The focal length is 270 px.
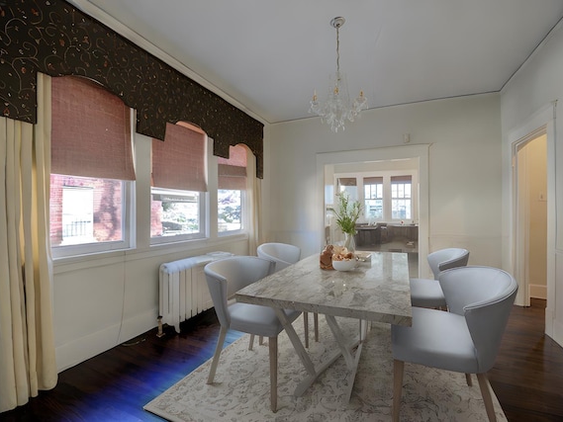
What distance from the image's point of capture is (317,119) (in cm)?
447

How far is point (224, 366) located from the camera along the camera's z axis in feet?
6.91

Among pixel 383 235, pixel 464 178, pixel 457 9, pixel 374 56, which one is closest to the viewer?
pixel 457 9

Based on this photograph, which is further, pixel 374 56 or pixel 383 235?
pixel 383 235

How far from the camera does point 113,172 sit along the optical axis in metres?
2.43

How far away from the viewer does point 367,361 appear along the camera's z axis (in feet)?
6.84

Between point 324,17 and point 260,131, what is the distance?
2.53 metres

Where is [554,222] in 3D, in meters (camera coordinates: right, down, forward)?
(2.52, 0.11, 2.33)

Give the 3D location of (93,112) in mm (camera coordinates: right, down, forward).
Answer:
(-1555, -824, 2302)

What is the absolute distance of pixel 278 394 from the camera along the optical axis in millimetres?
1756

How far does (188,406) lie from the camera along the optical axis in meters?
1.68

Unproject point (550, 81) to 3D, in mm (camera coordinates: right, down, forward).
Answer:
(2492, -1199, 2336)

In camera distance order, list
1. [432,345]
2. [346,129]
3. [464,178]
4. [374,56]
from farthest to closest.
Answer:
[346,129] → [464,178] → [374,56] → [432,345]

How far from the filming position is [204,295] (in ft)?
9.99

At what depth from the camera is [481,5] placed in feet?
6.49

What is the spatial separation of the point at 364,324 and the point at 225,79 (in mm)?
3127

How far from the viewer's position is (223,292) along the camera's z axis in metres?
1.75

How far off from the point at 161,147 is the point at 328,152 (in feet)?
8.48

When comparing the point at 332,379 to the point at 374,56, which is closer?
the point at 332,379

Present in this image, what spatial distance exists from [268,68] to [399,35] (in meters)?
1.37

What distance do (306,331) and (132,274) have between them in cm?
171

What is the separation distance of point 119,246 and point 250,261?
1.29 metres
